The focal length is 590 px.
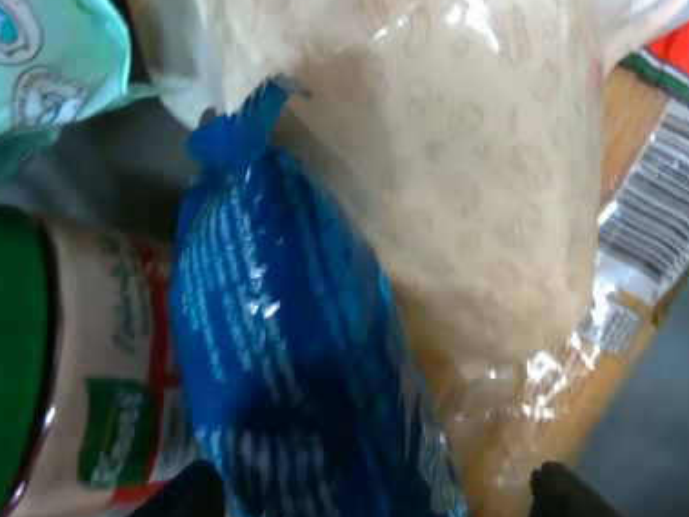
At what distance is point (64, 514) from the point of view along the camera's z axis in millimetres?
111

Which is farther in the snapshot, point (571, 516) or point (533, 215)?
point (533, 215)

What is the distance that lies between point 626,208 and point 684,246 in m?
0.017

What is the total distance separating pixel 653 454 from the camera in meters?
0.167

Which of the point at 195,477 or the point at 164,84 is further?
the point at 164,84

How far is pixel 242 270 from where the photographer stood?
0.084 m

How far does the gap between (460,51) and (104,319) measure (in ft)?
0.262

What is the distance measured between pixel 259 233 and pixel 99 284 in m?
0.049

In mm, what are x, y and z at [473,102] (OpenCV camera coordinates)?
(21, -25, 97)

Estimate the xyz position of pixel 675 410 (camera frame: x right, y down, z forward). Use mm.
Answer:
(97, 44, 166)

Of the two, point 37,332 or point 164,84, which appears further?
point 164,84

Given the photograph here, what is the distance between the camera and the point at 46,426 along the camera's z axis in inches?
4.05

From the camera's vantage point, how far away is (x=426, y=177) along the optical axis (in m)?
0.102

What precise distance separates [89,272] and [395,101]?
6.7 centimetres

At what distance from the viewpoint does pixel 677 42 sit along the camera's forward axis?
132 millimetres

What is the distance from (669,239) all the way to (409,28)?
0.084 meters

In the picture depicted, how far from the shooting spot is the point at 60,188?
194 mm

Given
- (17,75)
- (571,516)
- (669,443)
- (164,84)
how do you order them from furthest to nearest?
(669,443), (164,84), (17,75), (571,516)

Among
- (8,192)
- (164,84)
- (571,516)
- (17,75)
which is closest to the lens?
(571,516)

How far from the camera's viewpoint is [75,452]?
10.7cm

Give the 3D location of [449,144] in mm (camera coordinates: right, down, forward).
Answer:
(18, -19, 99)

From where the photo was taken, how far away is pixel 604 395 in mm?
142

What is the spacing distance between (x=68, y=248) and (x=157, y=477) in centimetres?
4.9
